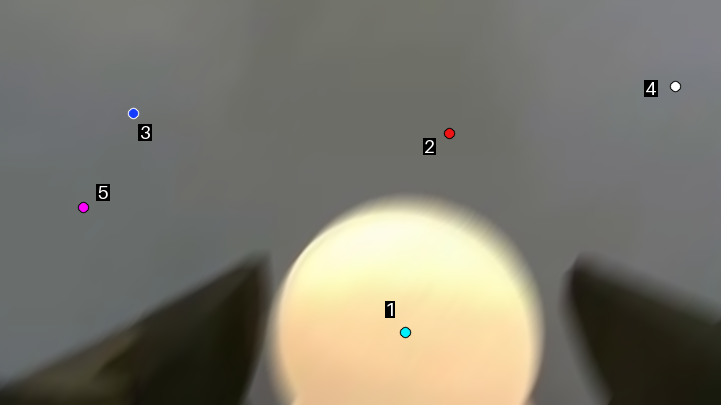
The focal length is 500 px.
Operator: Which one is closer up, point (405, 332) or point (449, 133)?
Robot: Point (405, 332).
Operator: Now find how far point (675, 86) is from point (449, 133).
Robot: Roughly 3.2 inches.
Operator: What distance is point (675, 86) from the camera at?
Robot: Roughly 6.5 inches.
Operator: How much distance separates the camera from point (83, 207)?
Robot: Roughly 6.7 inches.
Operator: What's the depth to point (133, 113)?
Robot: Roughly 7.1 inches.
